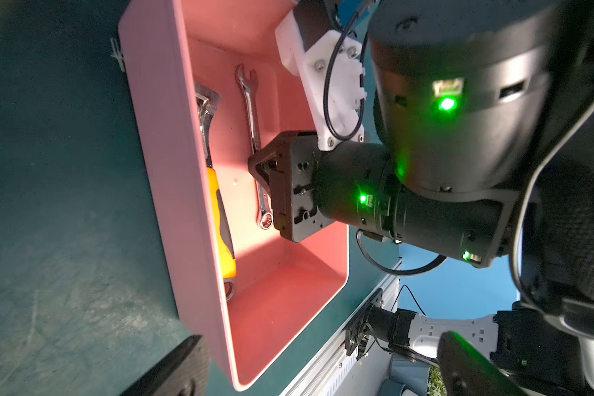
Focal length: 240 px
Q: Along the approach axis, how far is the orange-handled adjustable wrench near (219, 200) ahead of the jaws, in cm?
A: 11.3
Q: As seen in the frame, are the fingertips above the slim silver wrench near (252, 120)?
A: no
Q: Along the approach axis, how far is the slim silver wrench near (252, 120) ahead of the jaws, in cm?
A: 16.9
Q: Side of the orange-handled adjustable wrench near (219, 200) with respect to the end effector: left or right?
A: left
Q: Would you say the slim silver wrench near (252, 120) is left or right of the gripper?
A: left
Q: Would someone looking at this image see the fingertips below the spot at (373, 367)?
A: no
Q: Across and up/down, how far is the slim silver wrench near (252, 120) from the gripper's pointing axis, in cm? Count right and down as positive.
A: -7.1, -4.4
